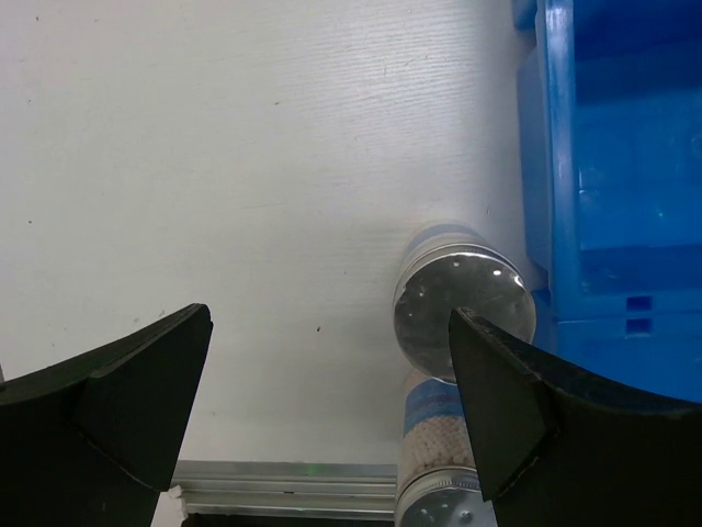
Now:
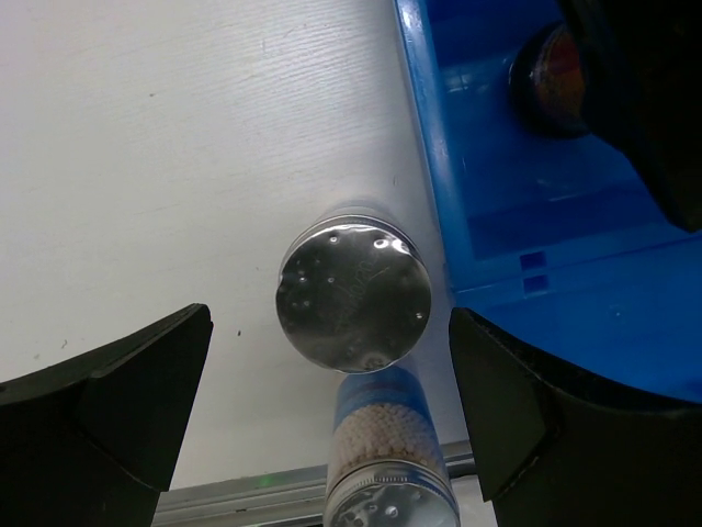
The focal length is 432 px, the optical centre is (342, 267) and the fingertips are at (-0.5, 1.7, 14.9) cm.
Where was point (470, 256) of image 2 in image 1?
[576, 289]
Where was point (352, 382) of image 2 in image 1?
[423, 392]
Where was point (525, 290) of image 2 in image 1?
[627, 330]
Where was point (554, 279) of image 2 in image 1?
[658, 323]
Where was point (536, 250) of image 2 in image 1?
[646, 294]
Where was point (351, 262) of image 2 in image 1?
[468, 286]
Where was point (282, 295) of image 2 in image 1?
[401, 306]
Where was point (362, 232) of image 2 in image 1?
[483, 261]
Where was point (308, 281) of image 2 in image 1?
[427, 297]
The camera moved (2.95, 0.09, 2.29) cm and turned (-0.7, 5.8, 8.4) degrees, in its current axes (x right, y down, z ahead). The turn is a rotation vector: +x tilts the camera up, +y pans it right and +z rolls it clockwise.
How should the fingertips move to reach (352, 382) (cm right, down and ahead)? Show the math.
Match in image 1: (423, 392)
Lens distortion: small
With the camera's turn undone = (423, 392) rotated by (0.7, -5.8, -8.4) degrees = (395, 375)
Shift in x = 395 - 352 = 43 px
Pixels from centre = 395 - 342 = 53 px
Depth = (focal length * move right - pixels from centre * move ahead) / shift = (432 * 2.95 - 53 * 2.29) / 43 = (1274.4 - 121.37) / 43 = 1153.03 / 43 = 26.8 cm
Right of the camera = (x - centre x) * depth / focal length = (352 - 342) * 26.8 / 432 = 0.6 cm
Down from the camera = (y - centre y) * depth / focal length = (382 - 267) * 26.8 / 432 = 7.1 cm
From the fingertips = (right, down, depth) - fingertips = (0.6, 7.1, 26.8) - (-0.5, 1.7, 14.9) = (1.1, 5.4, 11.9) cm
Between the fingers? no
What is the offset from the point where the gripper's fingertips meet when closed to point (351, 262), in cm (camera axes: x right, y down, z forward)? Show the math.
Match in image 1: (468, 286)
Lens distortion: small
With the camera's turn undone = (468, 286) rotated by (0.7, -5.8, -8.4) degrees = (423, 265)
Shift in x = 423 - 351 = 72 px
Pixels from centre = 423 - 342 = 81 px
Depth = (focal length * move right - pixels from centre * move ahead) / shift = (432 * 2.95 - 81 * 2.29) / 72 = (1274.4 - 185.49) / 72 = 1088.91 / 72 = 15.1 cm
Right of the camera = (x - centre x) * depth / focal length = (351 - 342) * 15.1 / 432 = 0.3 cm
Down from the camera = (y - centre y) * depth / focal length = (262 - 267) * 15.1 / 432 = -0.2 cm
From the fingertips = (right, down, depth) - fingertips = (0.3, -0.2, 15.1) - (-0.5, 1.7, 14.9) = (0.8, -1.9, 0.2) cm
Between the fingers? maybe
